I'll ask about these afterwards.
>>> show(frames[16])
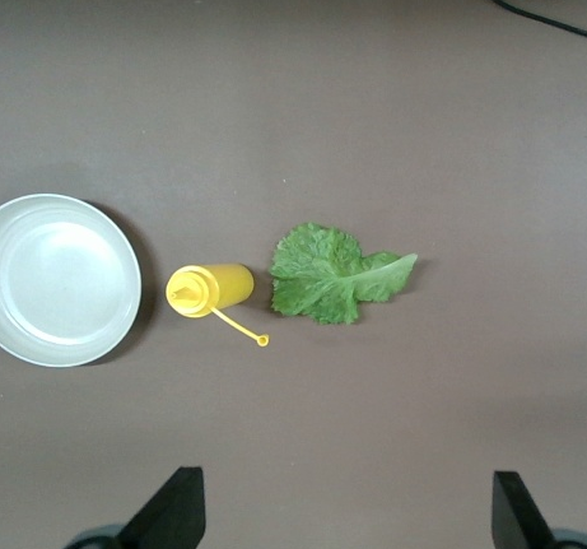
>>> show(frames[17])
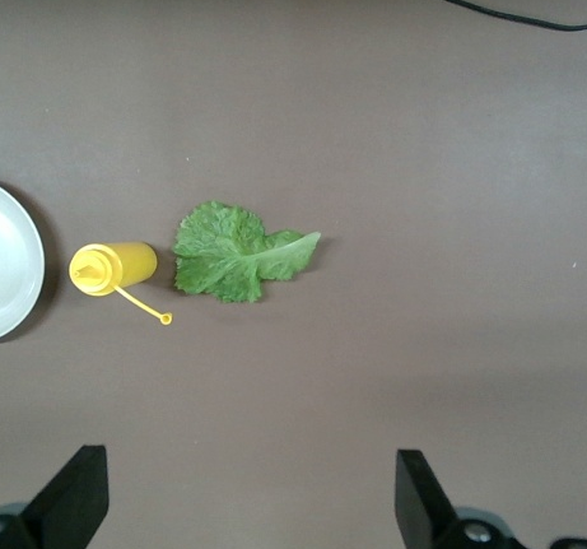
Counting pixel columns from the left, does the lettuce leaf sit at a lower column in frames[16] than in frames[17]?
no
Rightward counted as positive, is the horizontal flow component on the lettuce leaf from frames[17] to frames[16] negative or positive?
positive
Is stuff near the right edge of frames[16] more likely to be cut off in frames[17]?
no
